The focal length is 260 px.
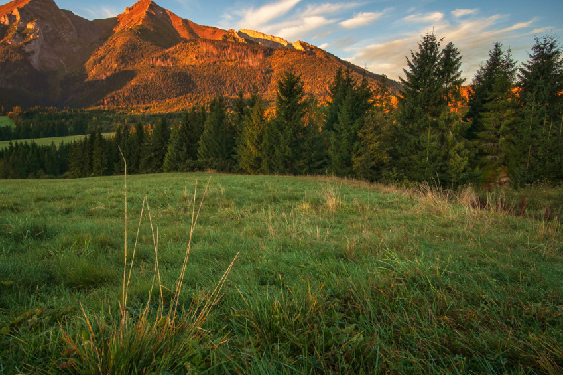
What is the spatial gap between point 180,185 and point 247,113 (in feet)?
76.2

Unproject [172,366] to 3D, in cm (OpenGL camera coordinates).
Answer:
(-53, -86, -124)

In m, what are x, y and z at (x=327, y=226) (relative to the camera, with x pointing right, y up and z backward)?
(0.82, -0.71, -4.80)

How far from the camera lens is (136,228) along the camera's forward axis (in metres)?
4.95

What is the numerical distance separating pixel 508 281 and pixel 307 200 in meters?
5.47

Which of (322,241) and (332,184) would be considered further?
(332,184)

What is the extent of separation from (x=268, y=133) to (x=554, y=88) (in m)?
25.6

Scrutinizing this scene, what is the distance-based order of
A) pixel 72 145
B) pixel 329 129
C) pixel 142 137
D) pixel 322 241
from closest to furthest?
pixel 322 241
pixel 329 129
pixel 142 137
pixel 72 145

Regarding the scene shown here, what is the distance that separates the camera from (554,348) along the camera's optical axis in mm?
1384

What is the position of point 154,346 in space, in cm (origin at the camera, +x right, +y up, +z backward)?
(-62, -77, -124)

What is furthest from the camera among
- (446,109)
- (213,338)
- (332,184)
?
(446,109)

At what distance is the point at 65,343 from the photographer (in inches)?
58.0

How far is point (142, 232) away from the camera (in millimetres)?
4630

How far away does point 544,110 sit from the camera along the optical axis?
22.8m

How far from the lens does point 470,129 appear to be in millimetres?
27621

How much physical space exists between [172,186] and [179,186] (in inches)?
12.5

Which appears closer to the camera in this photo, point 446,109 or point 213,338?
point 213,338

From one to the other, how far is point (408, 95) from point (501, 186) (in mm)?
10841

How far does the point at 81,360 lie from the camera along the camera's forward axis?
1200 millimetres

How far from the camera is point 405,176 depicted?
2316 cm

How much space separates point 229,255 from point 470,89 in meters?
34.0

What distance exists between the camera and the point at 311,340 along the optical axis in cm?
152
